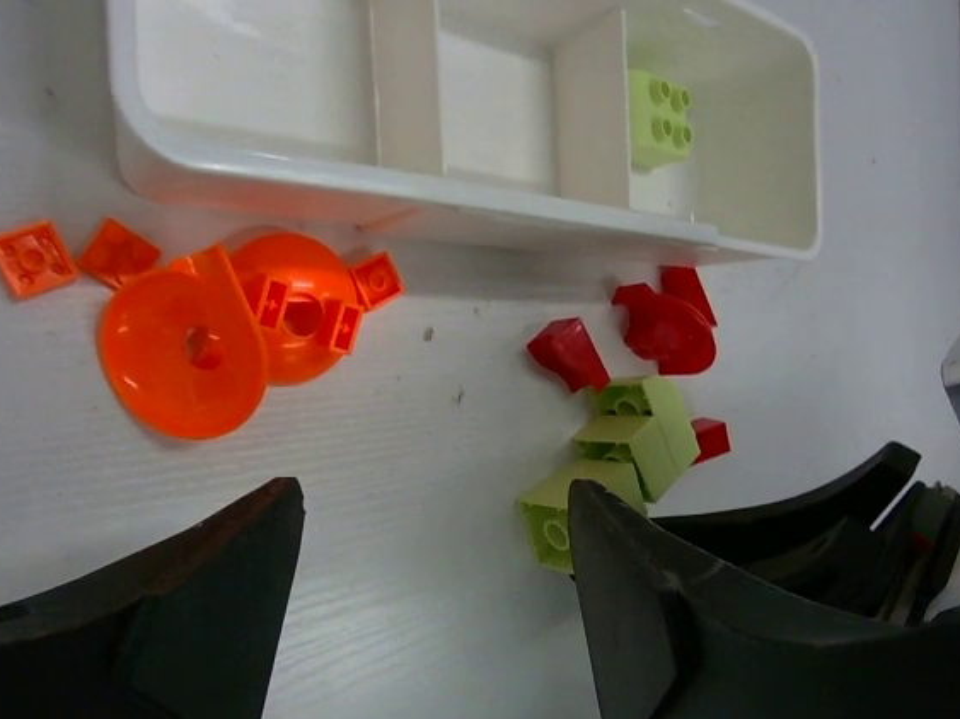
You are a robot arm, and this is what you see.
Query: In a pixel editor, which arrow, left or right, would you hold to drag a marker placed on the yellow-green lego seen at (660, 103) over to the orange lego seen at (31, 256)?
Result: left
Query: Facing the camera, which way do I nudge the yellow-green lego seen at (660, 103) so it gets nearer the orange disc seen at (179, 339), my left or right?
Result: right
Query: With focus locked on the yellow-green lego seen at (660, 103), does the orange lego seen at (31, 256) sit in front of the focus or behind the focus?
Result: in front of the focus
Query: After a top-bottom mirror of this image, would the orange lego seen at (31, 256) sit in the right or left half?
Result: left
Query: Is the orange disc in the direction the gripper goes when it moves left in the camera image?
Result: yes
Query: Assuming they are the same real size, which would fill more of this camera's frame, the orange disc or the yellow-green lego seen at (660, 103)?
Result: the orange disc
